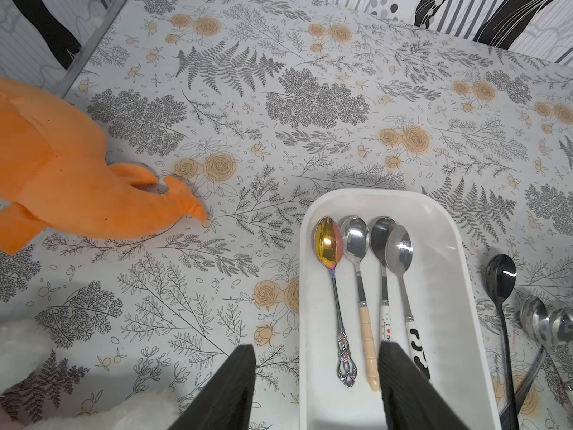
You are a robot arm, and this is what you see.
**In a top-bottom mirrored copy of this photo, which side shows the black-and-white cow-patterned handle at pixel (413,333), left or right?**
right

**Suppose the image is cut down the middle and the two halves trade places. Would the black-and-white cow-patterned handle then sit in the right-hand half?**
no

